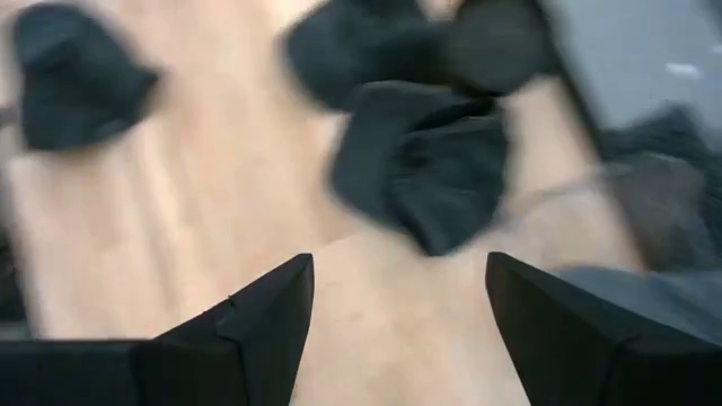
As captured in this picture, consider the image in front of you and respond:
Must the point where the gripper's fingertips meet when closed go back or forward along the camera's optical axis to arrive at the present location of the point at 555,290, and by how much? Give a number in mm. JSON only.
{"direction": "back", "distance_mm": 32}

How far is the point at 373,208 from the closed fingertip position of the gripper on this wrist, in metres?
0.31

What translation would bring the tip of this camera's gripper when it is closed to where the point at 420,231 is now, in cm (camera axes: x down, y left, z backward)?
(0.9, -5.3, -29.3)

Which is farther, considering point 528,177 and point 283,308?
point 528,177

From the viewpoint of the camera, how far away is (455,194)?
419mm

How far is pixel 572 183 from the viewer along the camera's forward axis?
436mm

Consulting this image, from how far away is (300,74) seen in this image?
457mm

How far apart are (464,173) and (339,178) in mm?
149

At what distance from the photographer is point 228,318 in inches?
2.59

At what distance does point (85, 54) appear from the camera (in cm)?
45.7

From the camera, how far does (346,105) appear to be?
1.490 feet

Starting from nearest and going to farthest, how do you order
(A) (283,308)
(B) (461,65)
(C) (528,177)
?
(A) (283,308) < (B) (461,65) < (C) (528,177)

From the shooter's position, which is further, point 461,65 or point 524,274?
point 461,65

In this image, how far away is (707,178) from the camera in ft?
1.37

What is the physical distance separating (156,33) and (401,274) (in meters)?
0.48

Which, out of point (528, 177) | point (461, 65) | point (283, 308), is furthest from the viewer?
point (528, 177)

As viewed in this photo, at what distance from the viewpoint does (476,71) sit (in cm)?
37.2

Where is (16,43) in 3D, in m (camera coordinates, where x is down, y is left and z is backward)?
(-0.212, 0.449, -0.469)

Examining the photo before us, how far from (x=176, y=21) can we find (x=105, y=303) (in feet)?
1.29

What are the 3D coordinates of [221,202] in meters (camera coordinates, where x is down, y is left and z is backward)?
(-0.006, 0.181, -0.466)

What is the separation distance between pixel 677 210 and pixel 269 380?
20.38 inches

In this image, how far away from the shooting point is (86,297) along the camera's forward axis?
1.510ft

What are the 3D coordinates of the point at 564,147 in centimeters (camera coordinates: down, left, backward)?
(-7.3, -24.7, -44.3)

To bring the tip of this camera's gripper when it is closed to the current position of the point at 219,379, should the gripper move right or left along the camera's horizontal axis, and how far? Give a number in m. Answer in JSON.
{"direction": "left", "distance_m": 0.031}

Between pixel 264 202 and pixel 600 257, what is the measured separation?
1.345 ft

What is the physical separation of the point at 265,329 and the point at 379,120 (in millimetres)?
393

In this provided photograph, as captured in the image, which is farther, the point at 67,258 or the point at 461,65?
the point at 67,258
